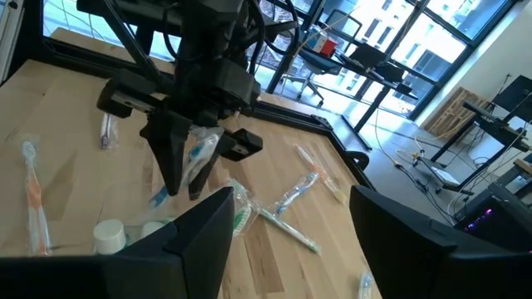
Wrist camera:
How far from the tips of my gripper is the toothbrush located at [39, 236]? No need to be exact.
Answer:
Estimated at 12 inches.
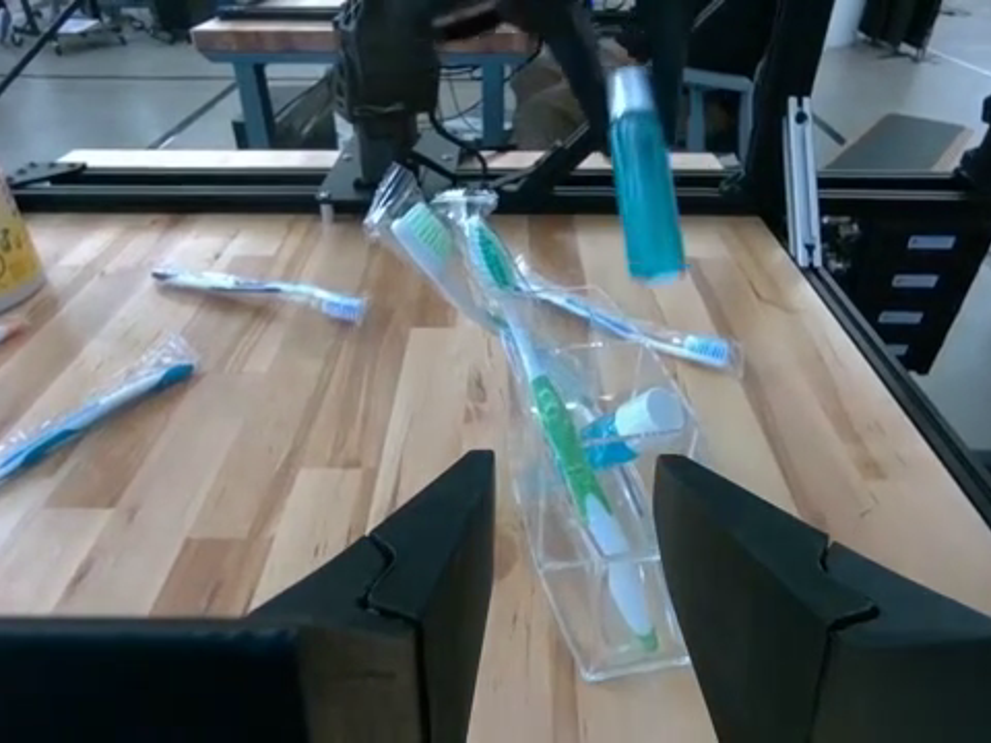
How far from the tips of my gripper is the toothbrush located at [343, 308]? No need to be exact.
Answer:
Estimated at 16 inches.
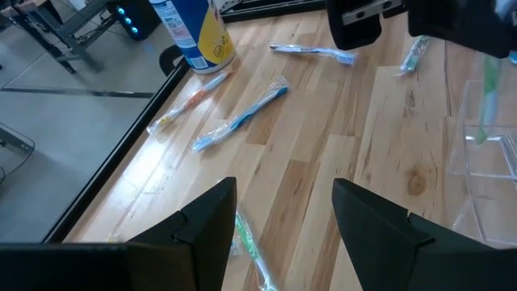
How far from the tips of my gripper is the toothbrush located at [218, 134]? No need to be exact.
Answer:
Estimated at 13 inches.
